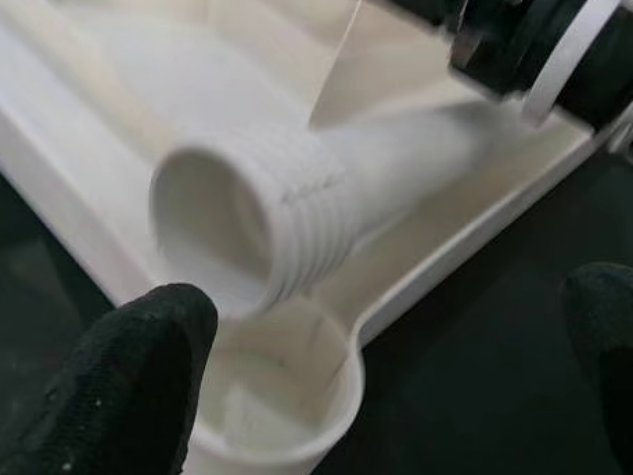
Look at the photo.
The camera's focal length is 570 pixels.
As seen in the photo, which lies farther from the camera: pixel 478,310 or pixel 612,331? pixel 478,310
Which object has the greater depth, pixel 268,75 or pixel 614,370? pixel 268,75
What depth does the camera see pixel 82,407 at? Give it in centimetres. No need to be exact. 6 cm
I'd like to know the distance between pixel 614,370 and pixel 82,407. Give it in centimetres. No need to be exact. 7 cm
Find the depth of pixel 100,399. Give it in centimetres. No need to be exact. 7 cm
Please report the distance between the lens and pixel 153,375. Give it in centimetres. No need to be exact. 7 cm
